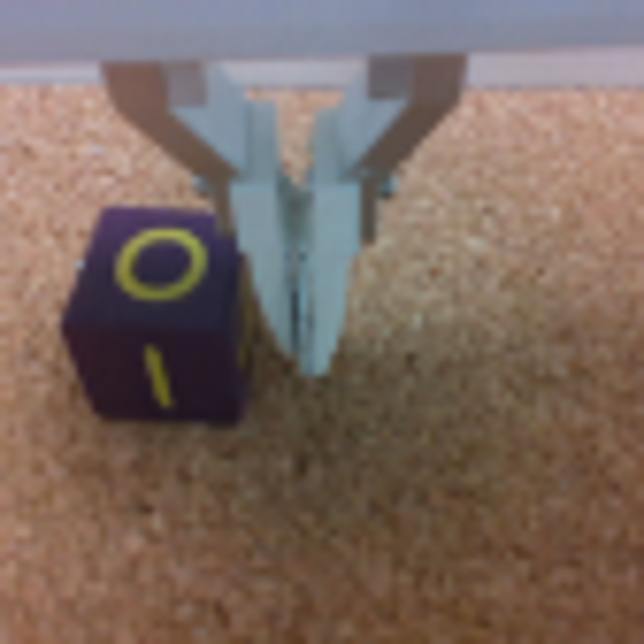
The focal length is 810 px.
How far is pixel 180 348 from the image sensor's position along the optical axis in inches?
6.56

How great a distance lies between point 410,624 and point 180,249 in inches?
3.58

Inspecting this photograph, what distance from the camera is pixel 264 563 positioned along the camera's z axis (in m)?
0.168

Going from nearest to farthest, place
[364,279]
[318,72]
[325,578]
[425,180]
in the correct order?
[325,578]
[364,279]
[425,180]
[318,72]

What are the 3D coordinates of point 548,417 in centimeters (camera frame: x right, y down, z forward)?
(5.2, 2.3, 19.2)

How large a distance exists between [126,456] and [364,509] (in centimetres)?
5.5

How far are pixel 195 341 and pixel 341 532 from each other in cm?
5.2

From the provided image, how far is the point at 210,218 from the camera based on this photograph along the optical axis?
17.8cm

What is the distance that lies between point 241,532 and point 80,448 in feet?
0.142

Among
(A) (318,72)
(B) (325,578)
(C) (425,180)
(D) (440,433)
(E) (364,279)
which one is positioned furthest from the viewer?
(A) (318,72)

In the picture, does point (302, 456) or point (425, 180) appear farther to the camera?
point (425, 180)

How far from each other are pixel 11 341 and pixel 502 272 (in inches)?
5.13

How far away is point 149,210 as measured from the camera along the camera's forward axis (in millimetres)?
181

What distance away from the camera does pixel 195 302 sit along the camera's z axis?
0.542ft

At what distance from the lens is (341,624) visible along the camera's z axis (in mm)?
160

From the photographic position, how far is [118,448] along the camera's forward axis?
7.30 inches

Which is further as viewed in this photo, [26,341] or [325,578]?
[26,341]

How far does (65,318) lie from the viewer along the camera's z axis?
16.5cm

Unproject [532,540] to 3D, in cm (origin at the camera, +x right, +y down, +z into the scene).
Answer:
(4.3, 4.6, 17.2)

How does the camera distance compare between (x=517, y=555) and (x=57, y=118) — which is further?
(x=57, y=118)

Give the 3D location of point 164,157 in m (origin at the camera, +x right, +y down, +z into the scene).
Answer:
(-0.051, -0.052, 0.252)

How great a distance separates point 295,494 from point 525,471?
0.171 ft

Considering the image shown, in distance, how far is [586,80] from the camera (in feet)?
0.923
